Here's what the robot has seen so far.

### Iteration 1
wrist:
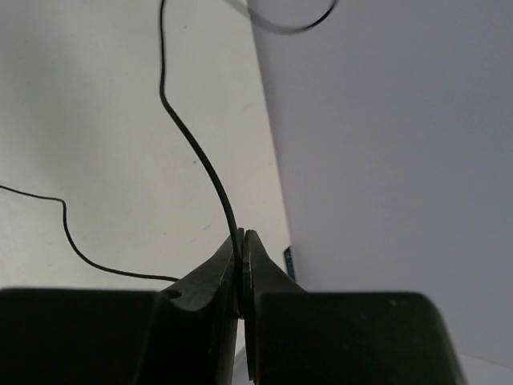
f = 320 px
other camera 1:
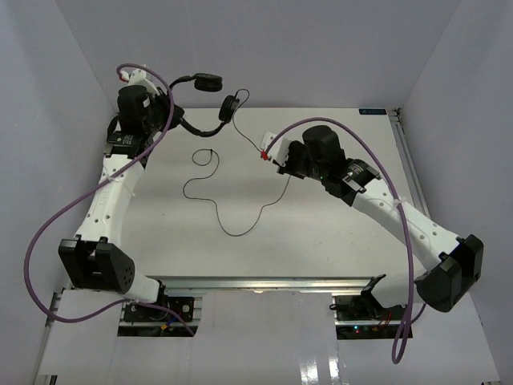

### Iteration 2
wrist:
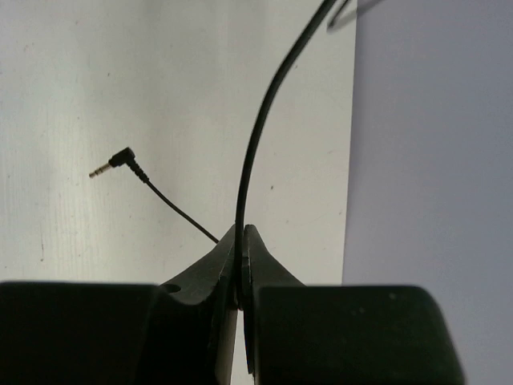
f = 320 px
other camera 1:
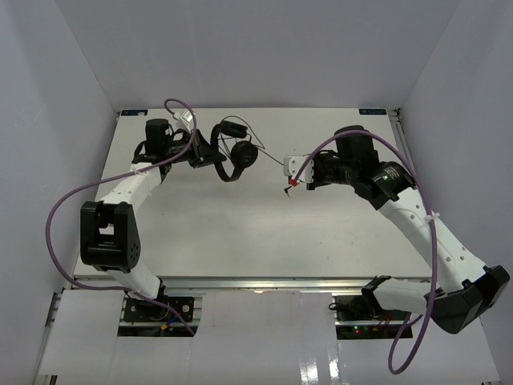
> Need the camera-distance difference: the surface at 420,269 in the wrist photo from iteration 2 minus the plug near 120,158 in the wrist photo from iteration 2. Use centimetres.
20.2 cm
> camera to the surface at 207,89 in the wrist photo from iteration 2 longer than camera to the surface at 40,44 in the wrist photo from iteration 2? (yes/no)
yes
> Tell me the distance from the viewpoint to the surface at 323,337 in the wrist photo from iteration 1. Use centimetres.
3.1 cm
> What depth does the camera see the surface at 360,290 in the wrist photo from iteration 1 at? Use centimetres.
69.3 cm
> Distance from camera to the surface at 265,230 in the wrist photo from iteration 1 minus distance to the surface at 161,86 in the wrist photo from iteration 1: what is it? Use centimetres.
22.1 cm
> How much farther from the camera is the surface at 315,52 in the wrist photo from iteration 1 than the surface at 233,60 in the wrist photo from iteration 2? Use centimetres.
10.3 cm
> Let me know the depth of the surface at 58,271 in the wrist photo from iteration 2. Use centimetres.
33.6 cm
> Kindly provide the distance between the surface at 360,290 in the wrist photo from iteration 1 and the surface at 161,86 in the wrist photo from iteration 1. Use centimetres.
57.2 cm
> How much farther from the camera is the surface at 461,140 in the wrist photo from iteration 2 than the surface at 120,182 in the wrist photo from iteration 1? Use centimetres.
8.9 cm
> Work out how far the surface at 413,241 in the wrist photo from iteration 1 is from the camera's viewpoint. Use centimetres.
57.6 cm
